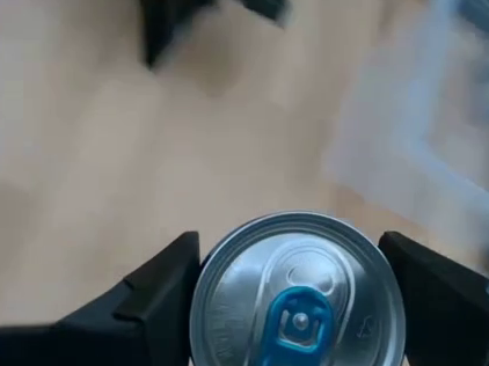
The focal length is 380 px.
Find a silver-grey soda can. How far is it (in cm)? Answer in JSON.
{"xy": [299, 322], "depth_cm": 8.9}
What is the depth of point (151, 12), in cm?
29.9
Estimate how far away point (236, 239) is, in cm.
9.3
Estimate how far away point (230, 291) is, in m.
0.090
